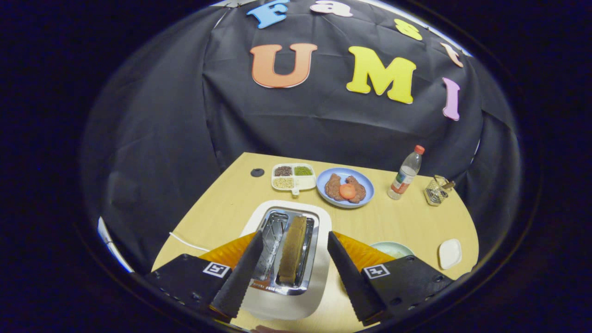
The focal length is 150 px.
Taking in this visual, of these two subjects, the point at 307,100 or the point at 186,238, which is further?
the point at 307,100

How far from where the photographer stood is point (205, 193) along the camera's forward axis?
17.24 inches

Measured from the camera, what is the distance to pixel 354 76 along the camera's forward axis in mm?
530

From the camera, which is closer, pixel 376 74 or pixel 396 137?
pixel 376 74

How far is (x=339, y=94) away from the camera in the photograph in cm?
59.8

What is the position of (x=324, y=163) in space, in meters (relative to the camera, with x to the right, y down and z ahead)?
(0.109, -0.032, 0.672)

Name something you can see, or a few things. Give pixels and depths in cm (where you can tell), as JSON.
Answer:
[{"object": "blue plate", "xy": [344, 187], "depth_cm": 48.9}, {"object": "pale bowl", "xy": [393, 249], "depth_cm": 26.9}, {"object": "white toaster", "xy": [289, 296]}]

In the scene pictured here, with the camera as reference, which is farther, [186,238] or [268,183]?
[268,183]

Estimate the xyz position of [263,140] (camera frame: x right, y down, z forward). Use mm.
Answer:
(-191, -172, 749)

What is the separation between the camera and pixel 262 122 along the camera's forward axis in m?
0.692

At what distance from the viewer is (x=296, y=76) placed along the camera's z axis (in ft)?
1.848

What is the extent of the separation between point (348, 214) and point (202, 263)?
0.421 m

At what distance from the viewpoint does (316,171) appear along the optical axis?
23.65 inches

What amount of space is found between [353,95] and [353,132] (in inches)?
8.27

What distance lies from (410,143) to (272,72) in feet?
2.720

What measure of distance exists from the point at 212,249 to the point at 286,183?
1.124ft

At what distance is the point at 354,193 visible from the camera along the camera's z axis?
1.532ft

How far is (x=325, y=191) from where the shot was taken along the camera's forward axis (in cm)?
49.0
